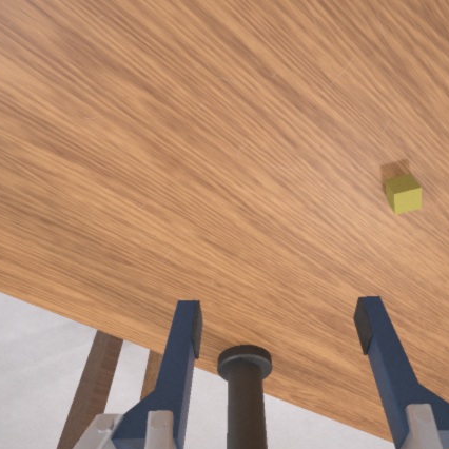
In the gripper's forward direction, the gap from the tips to point (444, 144) measures 251 millimeters.
The jaws are nearer to one of point (99, 75) and point (59, 187), namely point (99, 75).
In the left-right direction, the cube near (404, 194) is displaced from the claw by 150 millimeters right.
The cube near (404, 194) lies ahead of the gripper tips, along the gripper axis, by 223 millimeters.
The TCP must translate sideways to align with point (444, 144), by 191 millimeters right.
